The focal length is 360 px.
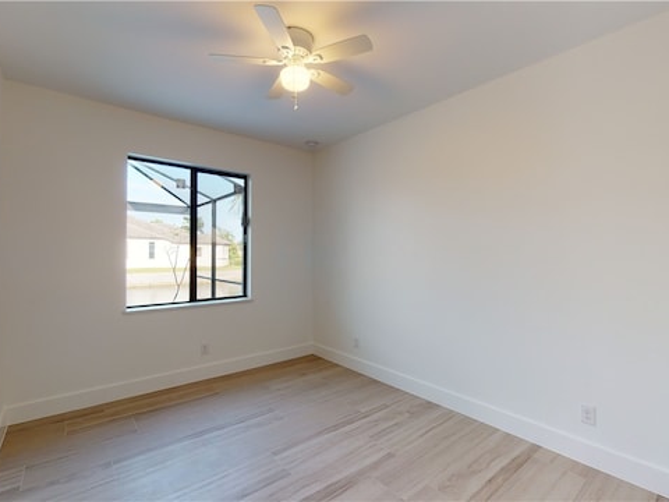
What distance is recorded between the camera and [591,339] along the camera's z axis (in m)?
2.21

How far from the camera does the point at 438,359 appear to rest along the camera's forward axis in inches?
121

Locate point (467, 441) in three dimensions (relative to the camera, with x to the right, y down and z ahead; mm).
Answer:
(919, 1313, 2465)

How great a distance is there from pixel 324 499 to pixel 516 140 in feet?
8.49

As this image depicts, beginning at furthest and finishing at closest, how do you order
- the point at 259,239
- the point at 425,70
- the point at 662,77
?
the point at 259,239
the point at 425,70
the point at 662,77

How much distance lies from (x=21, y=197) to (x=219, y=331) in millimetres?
1989

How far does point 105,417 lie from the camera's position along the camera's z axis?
2.79m

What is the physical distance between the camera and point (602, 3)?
184cm

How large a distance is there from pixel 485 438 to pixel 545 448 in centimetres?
37

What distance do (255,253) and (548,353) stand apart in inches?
115

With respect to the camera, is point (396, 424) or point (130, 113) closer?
point (396, 424)

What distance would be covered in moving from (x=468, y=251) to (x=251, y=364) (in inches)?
101

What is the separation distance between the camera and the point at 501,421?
262cm

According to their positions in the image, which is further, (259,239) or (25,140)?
(259,239)

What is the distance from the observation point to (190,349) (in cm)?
354

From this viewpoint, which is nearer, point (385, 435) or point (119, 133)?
point (385, 435)

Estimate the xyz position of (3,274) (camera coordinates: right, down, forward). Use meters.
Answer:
(-2.45, 0.17, 2.65)

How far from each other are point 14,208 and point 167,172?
123cm

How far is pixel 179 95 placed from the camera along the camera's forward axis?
2868mm

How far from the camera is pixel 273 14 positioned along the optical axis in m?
1.58

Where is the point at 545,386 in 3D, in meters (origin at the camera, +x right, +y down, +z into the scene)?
(1.43, 0.92, 2.41)

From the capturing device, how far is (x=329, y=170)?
4227mm

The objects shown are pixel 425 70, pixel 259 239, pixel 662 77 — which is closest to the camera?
pixel 662 77
